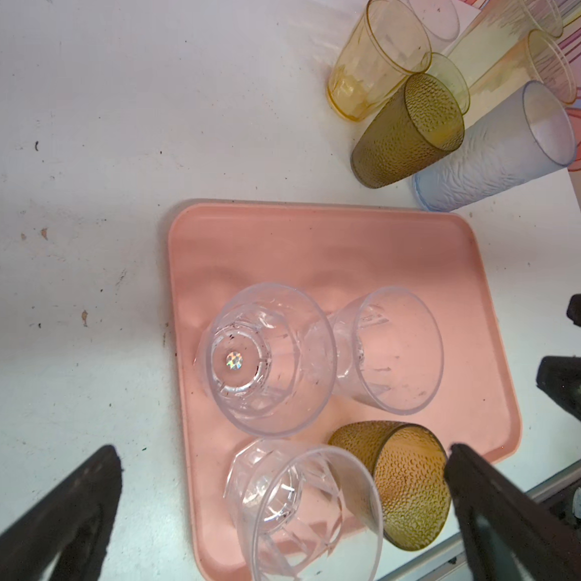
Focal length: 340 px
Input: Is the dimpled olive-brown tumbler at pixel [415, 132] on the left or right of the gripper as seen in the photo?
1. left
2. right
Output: 2
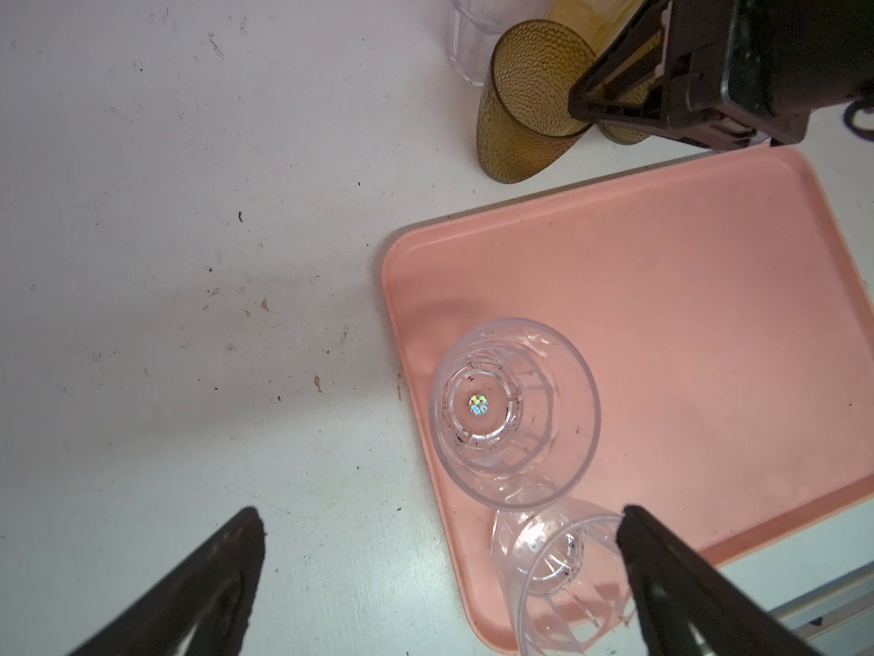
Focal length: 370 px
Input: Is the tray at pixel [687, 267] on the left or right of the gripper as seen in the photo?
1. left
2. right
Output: 2
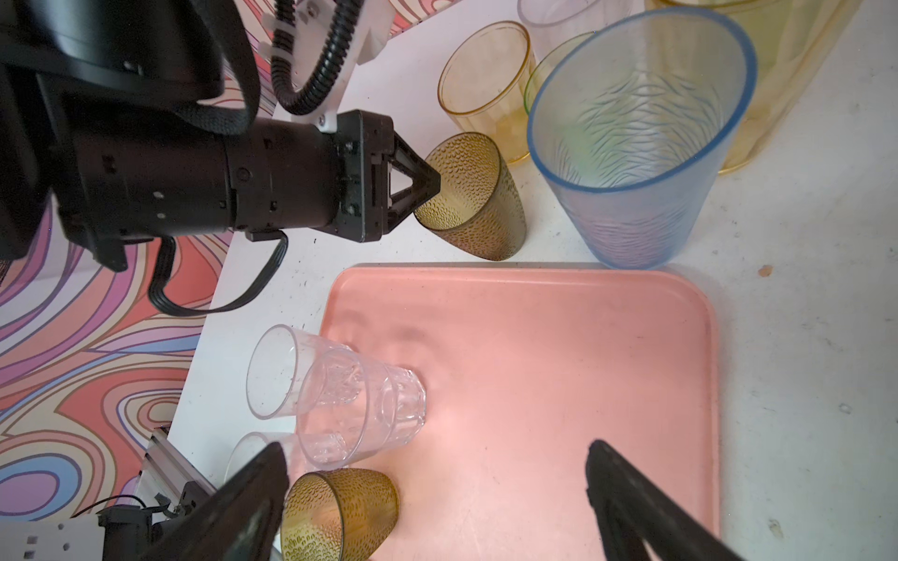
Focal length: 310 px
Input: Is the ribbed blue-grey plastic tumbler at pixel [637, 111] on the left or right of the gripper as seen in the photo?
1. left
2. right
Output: 2
